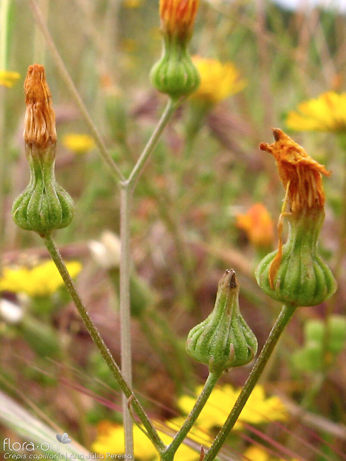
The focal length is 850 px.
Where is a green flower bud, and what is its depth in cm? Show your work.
Pixel: (305, 228)
Edge pixels: (288, 136), (299, 305)
Size in pixels = √((299 - 288)² + (305 - 136)²) = 169 px
Actual size ≈ 1.2 cm
Distance from the camera = focal length × actual size / size in pixels = 850 × 1.2 / 169 = 6.0 cm
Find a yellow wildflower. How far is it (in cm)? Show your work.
Pixel: (226, 403)
Edge pixels: (178, 406), (285, 408)
Size in pixels = √((285 - 178)² + (408 - 406)²) = 107 px
Actual size ≈ 1.1 cm
Distance from the camera = focal length × actual size / size in pixels = 850 × 1.1 / 107 = 8.7 cm
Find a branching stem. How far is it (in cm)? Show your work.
Pixel: (100, 343)
Edge pixels: (45, 236), (159, 452)
Size in pixels = √((159 - 45)² + (452 - 236)²) = 244 px
Actual size ≈ 1.8 cm
Distance from the camera = focal length × actual size / size in pixels = 850 × 1.8 / 244 = 6.3 cm
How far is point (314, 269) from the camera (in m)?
0.061
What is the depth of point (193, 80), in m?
0.085
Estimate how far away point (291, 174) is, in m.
0.061
